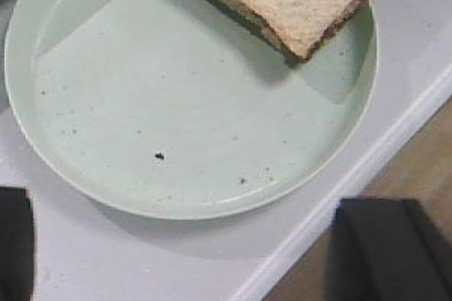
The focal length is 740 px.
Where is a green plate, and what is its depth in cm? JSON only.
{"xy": [146, 95], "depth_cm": 37.1}
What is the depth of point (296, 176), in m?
0.342
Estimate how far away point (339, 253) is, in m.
0.105
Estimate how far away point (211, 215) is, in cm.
33.0
